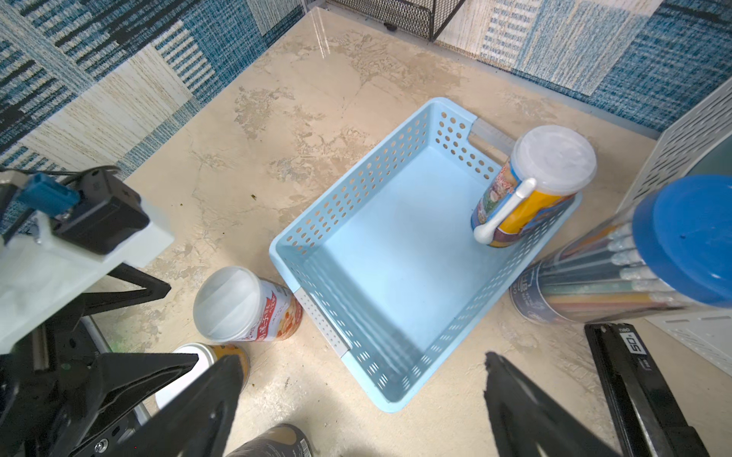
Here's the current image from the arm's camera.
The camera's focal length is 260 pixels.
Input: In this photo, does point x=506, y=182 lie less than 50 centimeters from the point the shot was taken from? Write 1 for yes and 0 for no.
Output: 1
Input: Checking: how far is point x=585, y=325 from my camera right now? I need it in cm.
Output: 30 centimeters.
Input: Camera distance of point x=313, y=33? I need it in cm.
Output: 58 centimeters.
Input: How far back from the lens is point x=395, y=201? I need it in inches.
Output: 16 inches.
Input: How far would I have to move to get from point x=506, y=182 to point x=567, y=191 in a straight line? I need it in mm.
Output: 50 millimeters.
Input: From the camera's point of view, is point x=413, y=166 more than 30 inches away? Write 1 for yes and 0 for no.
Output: 0
